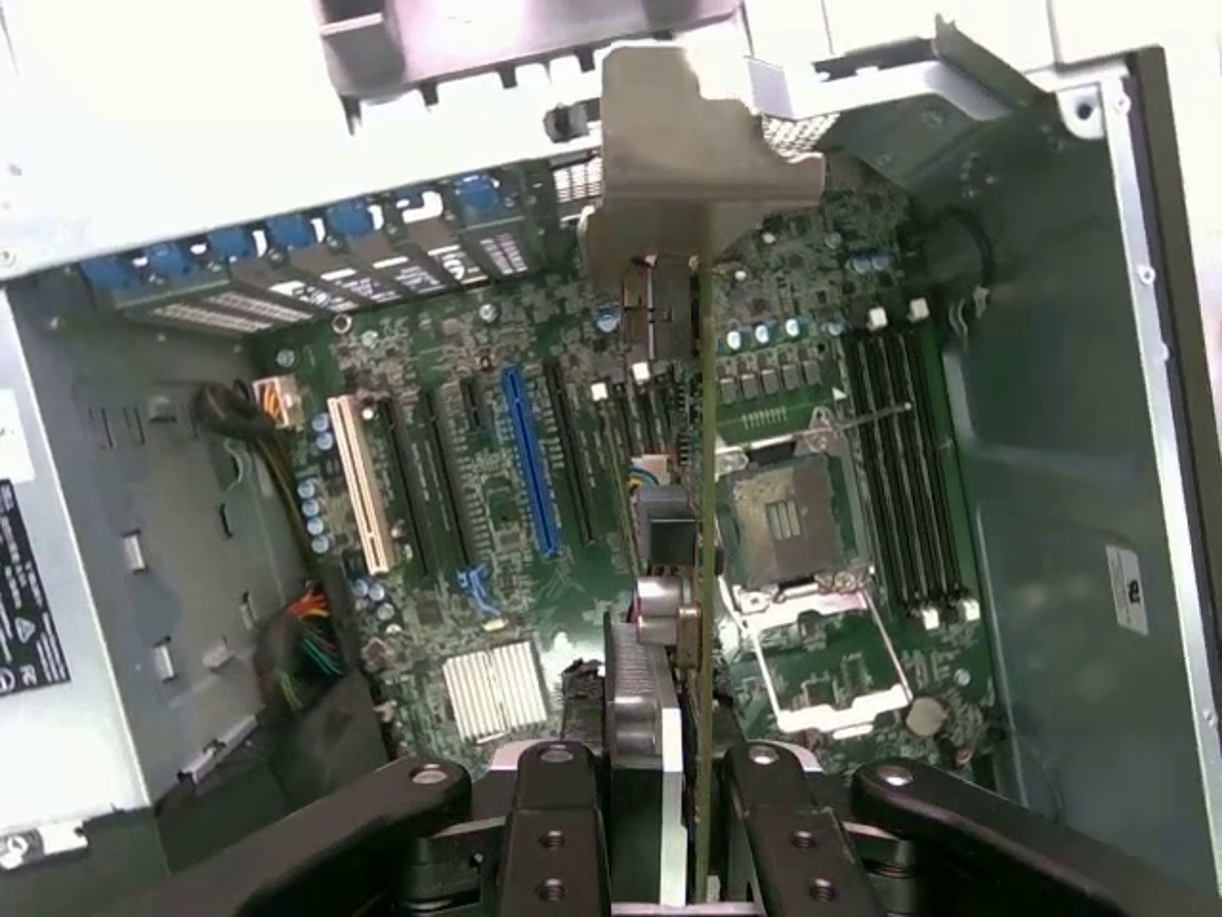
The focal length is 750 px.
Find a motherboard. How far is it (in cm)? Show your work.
Position in the image: (485, 447)
Endpoints: (355, 622), (954, 459)
Size in pixels = √((954 − 355)² + (622 − 459)²) = 621 px
Real size ≈ 30.7 cm
Depth = focal length × real size / size in pixels = 750 × 30.7 / 621 = 37.1 cm
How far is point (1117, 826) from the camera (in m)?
0.29
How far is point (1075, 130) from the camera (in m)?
0.22
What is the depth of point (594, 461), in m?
0.37
